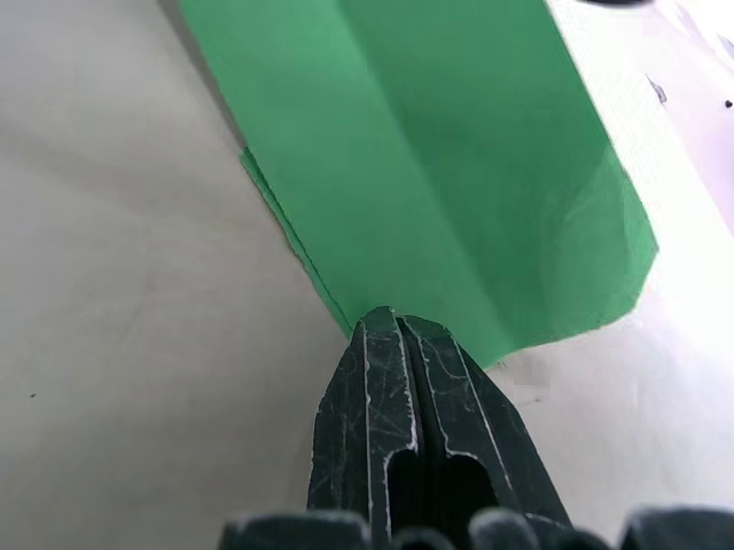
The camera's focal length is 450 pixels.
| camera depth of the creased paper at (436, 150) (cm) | 12 |
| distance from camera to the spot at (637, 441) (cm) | 13 |
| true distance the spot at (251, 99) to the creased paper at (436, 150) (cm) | 5 |
